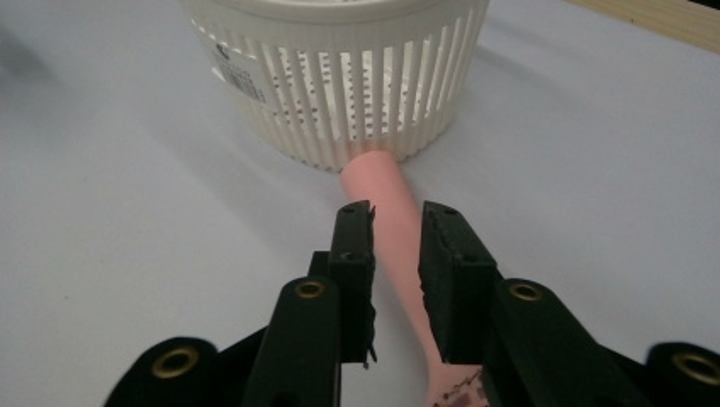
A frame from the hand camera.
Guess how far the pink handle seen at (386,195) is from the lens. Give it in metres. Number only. 0.168
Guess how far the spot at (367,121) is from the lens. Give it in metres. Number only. 0.171
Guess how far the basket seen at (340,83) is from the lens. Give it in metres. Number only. 0.147
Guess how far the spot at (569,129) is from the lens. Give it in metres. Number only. 0.214
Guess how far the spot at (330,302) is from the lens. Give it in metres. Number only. 0.066
